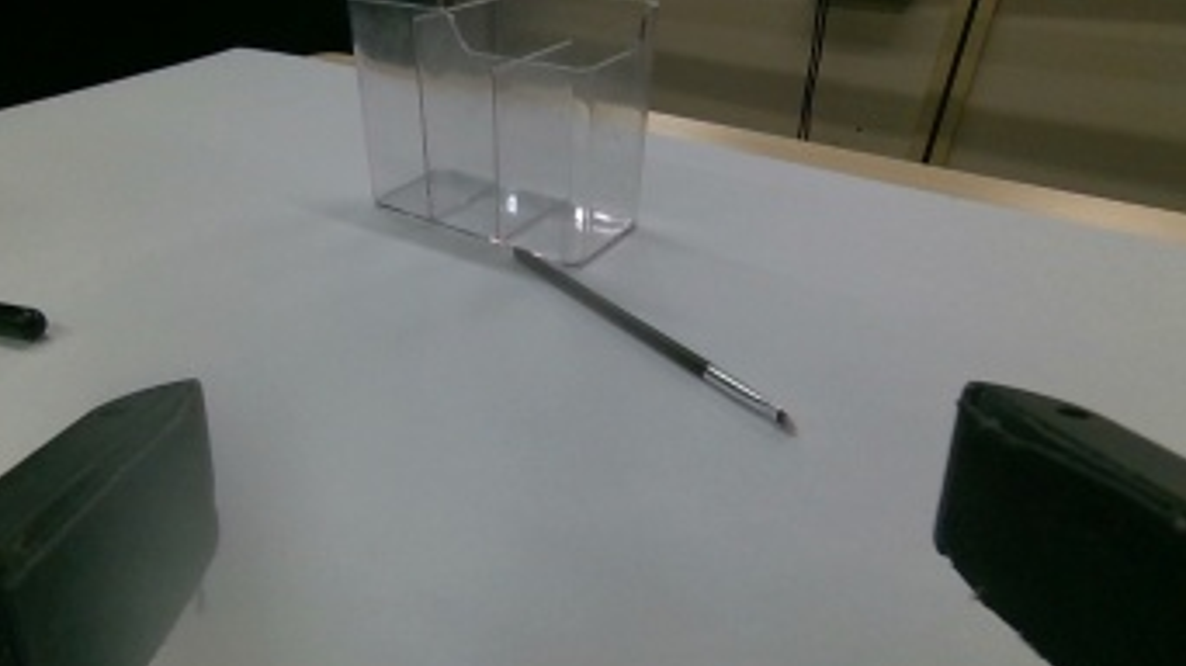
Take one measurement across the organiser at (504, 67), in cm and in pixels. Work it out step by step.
Real span ≈ 13.1 cm
Edge pixels: (362, 105), (642, 133)
Span in the image = √((642 - 362)² + (133 - 105)²) = 281 px
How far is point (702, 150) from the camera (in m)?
0.442
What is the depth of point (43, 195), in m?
0.408
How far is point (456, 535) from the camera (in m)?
0.207
